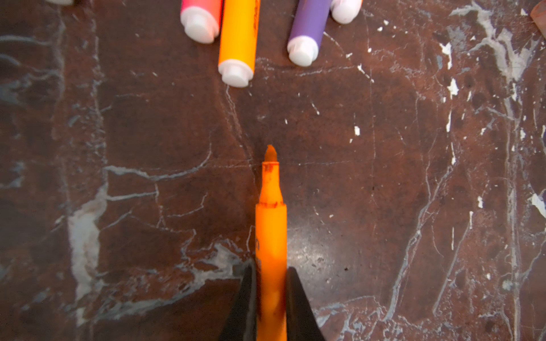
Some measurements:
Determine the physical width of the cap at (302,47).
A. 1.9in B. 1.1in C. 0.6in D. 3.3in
C
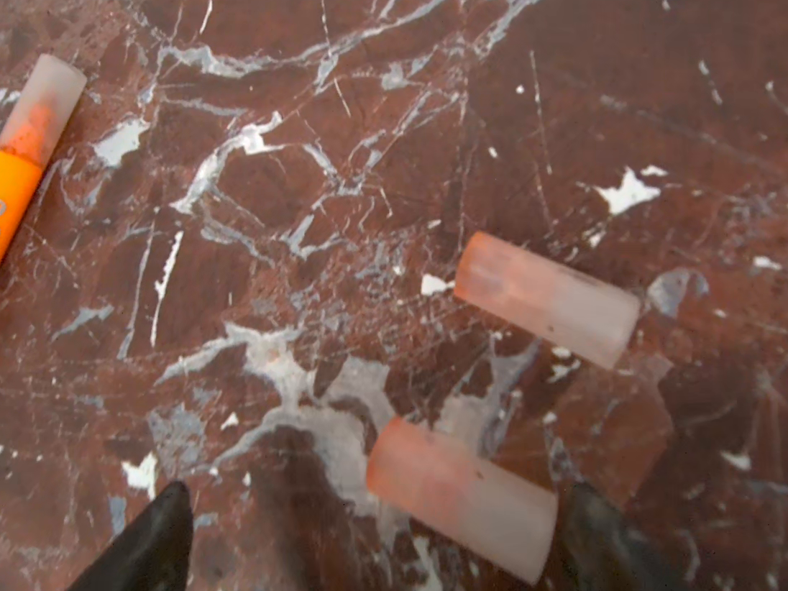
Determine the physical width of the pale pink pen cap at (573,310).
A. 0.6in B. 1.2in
A
